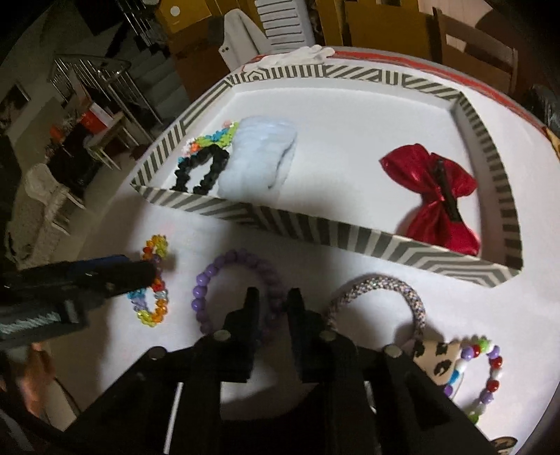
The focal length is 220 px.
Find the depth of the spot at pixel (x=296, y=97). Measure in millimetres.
It's roughly 229 mm from the lens.
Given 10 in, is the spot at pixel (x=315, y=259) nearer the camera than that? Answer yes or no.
Yes.
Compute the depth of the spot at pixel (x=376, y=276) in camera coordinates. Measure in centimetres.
I'd say 11.7 cm.
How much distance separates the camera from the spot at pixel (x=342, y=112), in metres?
I'd say 0.194 m.
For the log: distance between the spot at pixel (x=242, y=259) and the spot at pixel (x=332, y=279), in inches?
It comes to 2.4 in.
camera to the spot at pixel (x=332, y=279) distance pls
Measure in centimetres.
12.7 cm or so.
